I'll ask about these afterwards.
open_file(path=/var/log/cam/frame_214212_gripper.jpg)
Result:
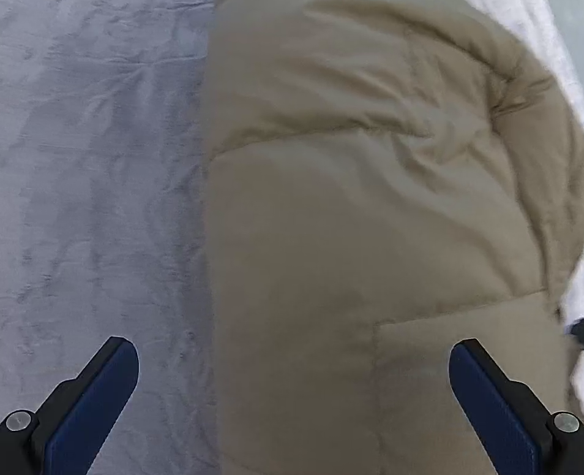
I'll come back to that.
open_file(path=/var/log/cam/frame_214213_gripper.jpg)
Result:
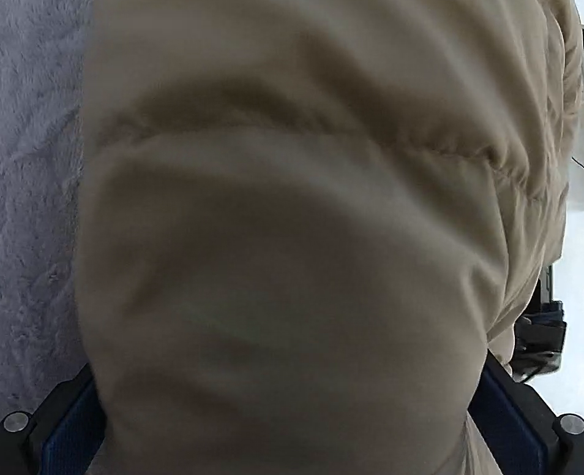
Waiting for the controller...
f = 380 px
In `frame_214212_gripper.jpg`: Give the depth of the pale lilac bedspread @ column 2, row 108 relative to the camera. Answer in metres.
0.172 metres
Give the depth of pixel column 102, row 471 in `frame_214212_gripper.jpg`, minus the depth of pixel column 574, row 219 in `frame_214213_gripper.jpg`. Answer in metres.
-0.937 metres
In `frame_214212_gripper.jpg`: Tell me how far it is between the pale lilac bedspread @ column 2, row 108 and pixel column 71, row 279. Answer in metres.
0.117 metres
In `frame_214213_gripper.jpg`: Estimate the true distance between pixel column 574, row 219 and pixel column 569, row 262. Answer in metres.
0.159 metres
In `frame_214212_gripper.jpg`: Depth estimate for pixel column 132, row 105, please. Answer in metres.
0.204 metres
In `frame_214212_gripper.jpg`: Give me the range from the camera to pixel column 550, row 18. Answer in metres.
0.465 metres
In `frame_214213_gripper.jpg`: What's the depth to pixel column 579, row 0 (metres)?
0.955 metres
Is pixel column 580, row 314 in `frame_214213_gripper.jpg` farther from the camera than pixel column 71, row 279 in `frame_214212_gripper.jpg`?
yes
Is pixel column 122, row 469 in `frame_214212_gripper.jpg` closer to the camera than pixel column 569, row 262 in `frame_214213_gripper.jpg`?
yes
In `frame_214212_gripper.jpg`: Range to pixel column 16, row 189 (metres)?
0.172 metres
